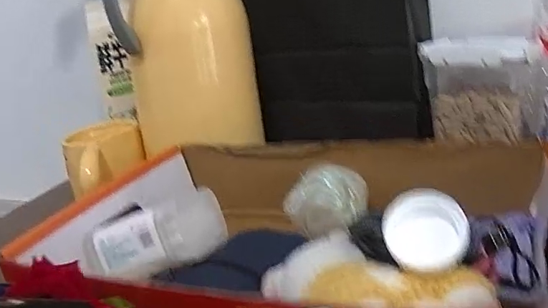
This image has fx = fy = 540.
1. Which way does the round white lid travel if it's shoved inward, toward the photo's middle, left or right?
Left.
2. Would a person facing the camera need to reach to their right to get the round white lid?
No.
